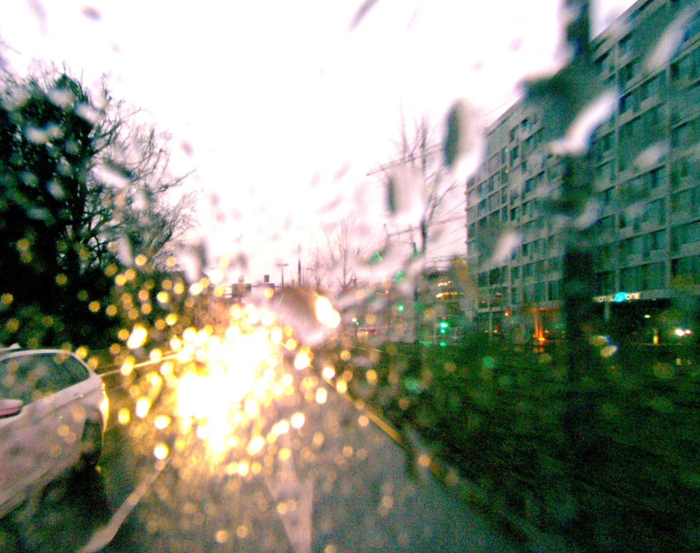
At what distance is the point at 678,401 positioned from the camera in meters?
10.2

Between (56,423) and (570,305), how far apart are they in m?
63.0

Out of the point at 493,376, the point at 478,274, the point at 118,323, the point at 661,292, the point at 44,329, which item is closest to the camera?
the point at 493,376

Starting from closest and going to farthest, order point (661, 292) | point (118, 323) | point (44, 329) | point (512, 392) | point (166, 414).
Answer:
point (166, 414)
point (512, 392)
point (44, 329)
point (118, 323)
point (661, 292)

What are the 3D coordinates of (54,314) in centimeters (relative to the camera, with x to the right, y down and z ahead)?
(-1258, 149, 1743)

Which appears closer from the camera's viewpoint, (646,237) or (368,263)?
(368,263)

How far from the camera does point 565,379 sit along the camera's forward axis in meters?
13.9

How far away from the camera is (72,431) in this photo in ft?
13.7

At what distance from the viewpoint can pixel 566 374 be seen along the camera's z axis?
15.6 meters

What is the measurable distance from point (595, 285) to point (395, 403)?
171ft

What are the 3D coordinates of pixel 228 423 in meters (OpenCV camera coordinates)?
(-2.26, 2.67, 7.90)

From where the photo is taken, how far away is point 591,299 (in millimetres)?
55623

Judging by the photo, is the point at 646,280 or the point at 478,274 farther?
the point at 646,280

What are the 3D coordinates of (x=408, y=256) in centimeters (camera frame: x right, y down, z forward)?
(114, -39, 1055)

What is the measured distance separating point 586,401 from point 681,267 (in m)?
42.8

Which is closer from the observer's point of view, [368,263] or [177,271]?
[368,263]

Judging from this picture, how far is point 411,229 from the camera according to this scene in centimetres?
1060

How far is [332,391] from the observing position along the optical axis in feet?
39.1

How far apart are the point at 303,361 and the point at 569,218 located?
4795cm

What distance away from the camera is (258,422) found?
7.94 metres

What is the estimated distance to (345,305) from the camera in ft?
64.8

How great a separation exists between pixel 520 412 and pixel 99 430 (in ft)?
23.6

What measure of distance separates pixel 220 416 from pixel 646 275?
165 ft
